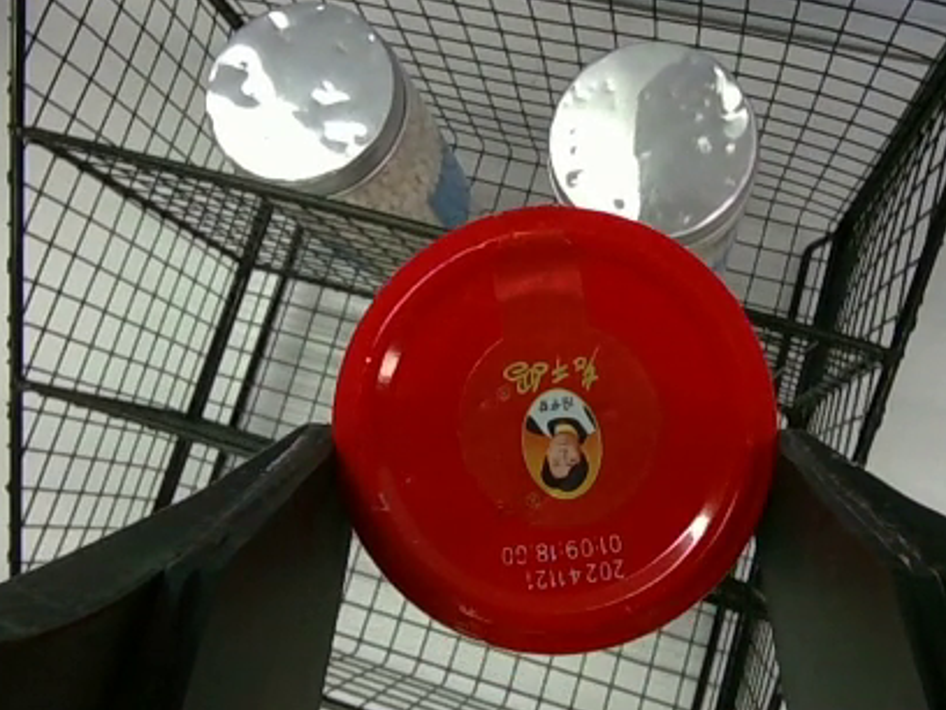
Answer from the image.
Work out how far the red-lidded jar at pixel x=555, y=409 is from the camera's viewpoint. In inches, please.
5.1 inches.
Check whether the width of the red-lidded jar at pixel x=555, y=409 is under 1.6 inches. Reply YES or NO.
NO.
